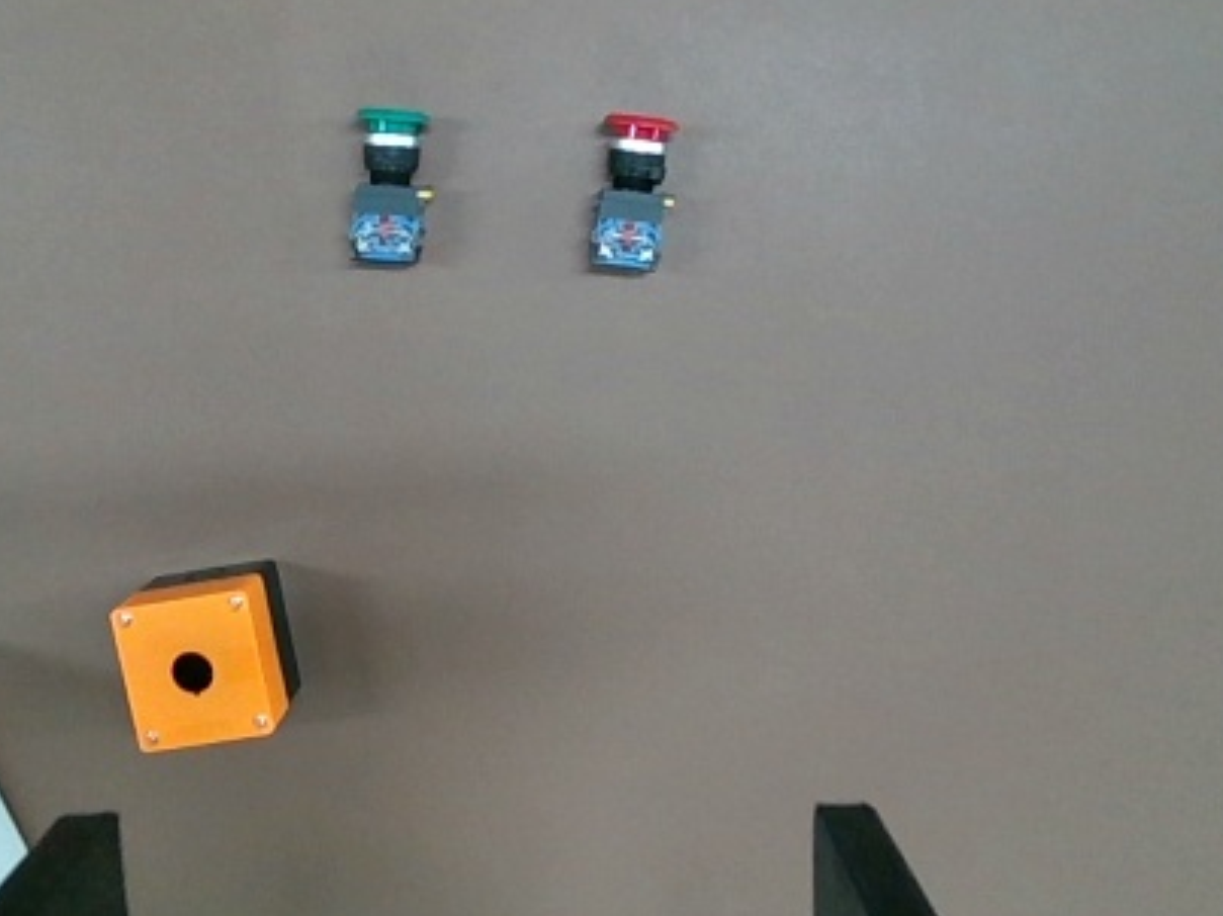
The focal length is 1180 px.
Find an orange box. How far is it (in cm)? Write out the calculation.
Pixel: (207, 653)
Edges: (188, 574), (224, 740)
Size in pixels = √((224 − 188)² + (740 − 574)²) = 170 px
Physical size ≈ 8.8 cm
Depth = focal length × physical size ÷ size in pixels = 1180 × 8.8 ÷ 170 = 61.1 cm
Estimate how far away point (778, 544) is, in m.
0.645
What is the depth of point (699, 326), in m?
0.630
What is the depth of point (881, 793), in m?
0.663
